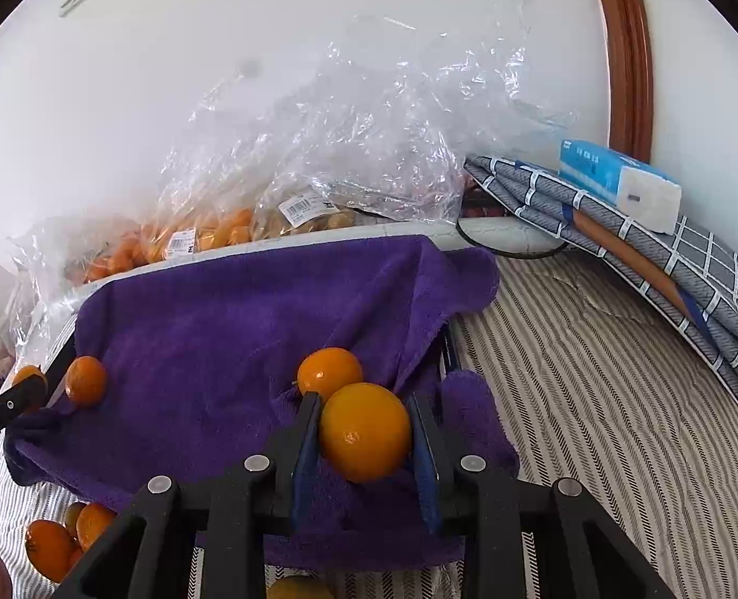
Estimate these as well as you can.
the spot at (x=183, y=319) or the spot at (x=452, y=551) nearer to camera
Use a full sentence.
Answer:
Looking at the spot at (x=183, y=319) and the spot at (x=452, y=551), the camera sits closer to the spot at (x=452, y=551).
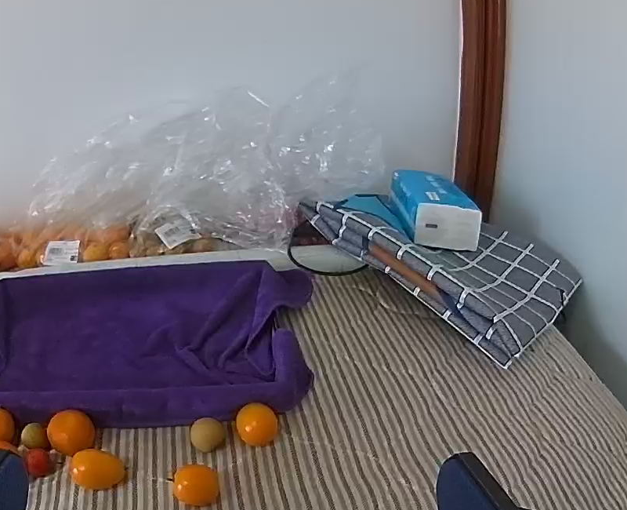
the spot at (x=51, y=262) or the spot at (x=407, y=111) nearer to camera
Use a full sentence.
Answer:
Looking at the spot at (x=51, y=262) and the spot at (x=407, y=111), the camera sits closer to the spot at (x=51, y=262).
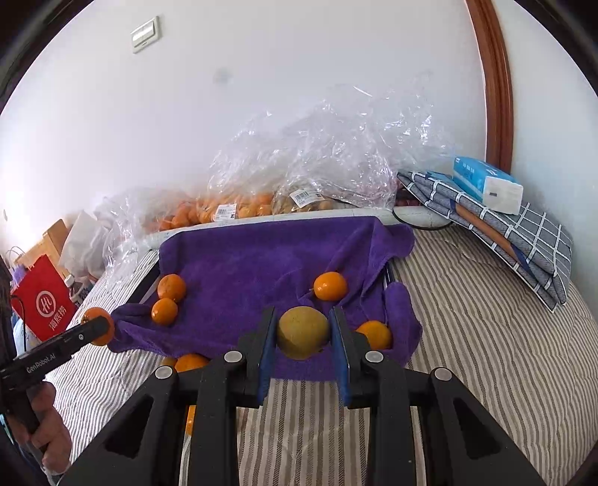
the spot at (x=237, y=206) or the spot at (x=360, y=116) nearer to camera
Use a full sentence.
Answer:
Looking at the spot at (x=237, y=206) and the spot at (x=360, y=116), the camera sits closer to the spot at (x=360, y=116).
